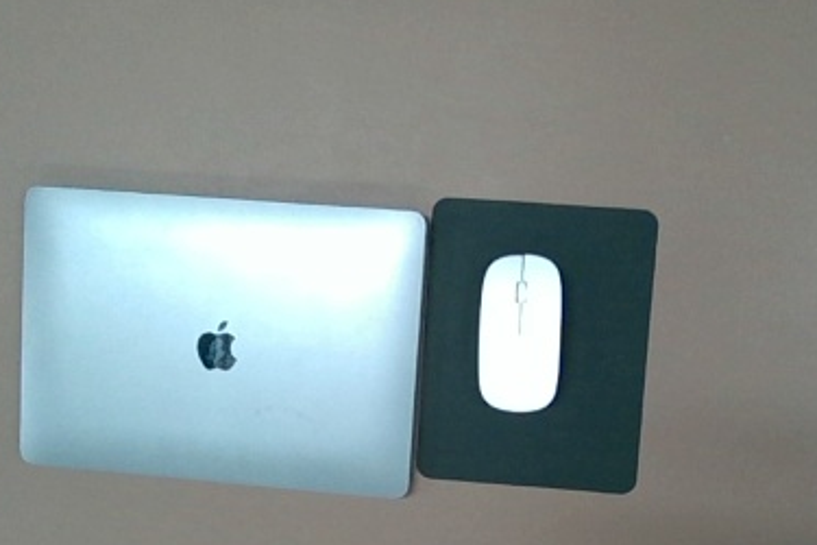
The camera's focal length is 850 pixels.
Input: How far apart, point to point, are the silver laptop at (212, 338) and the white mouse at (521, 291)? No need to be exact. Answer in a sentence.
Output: The distance is about 232 mm.
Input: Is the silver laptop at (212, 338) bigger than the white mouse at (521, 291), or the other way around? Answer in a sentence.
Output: The silver laptop is the larger one.
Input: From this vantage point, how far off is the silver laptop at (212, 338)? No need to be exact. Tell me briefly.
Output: Close to 626 mm.
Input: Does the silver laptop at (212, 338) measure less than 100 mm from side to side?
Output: No.
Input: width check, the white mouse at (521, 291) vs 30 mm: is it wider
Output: Yes.
